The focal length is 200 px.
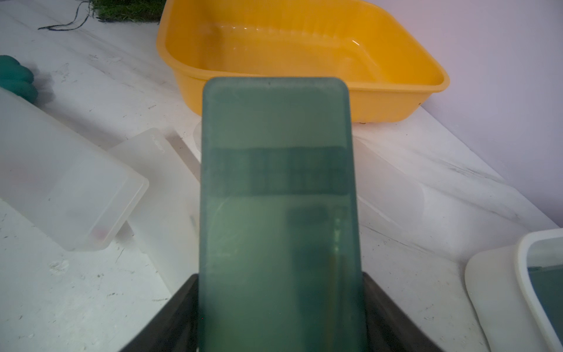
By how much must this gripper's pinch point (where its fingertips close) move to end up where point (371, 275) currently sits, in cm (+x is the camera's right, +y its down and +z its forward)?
(10.3, 5.6, 12.4)

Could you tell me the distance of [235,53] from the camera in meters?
0.339

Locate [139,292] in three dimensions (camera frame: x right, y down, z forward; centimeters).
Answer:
(-12.4, 10.0, 17.7)

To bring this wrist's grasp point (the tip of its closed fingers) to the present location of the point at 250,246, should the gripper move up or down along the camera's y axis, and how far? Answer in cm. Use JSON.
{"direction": "up", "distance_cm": 2.1}

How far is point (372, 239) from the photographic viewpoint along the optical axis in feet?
0.780

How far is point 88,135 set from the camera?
0.232 meters

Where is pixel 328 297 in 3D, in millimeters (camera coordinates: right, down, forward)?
(21, 49, 83)

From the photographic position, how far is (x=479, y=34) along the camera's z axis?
0.299 m

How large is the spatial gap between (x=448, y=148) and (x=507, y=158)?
106 millimetres

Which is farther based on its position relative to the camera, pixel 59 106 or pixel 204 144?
pixel 59 106

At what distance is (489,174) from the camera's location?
1.065 ft

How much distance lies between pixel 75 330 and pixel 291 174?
217mm

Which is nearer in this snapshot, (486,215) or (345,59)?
(486,215)

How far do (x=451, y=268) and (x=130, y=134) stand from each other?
16.60 inches

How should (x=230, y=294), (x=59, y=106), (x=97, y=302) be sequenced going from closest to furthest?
1. (x=230, y=294)
2. (x=97, y=302)
3. (x=59, y=106)

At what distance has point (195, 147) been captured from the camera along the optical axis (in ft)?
0.822

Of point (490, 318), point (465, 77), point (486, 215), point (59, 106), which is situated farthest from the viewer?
point (465, 77)

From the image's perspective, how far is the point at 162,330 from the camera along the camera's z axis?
0.210ft

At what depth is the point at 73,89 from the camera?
25.6cm

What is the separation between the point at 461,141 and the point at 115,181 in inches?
19.63

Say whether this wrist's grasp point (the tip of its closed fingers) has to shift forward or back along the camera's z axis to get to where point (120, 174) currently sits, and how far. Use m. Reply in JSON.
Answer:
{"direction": "forward", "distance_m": 0.072}

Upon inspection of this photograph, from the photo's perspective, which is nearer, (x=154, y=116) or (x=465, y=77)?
(x=154, y=116)

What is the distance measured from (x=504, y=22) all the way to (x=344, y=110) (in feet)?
1.238

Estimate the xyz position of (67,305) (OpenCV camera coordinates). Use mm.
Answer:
(-176, 103, 164)

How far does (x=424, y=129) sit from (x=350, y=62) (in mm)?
177

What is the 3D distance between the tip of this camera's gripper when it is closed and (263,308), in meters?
0.015

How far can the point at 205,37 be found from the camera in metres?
0.334
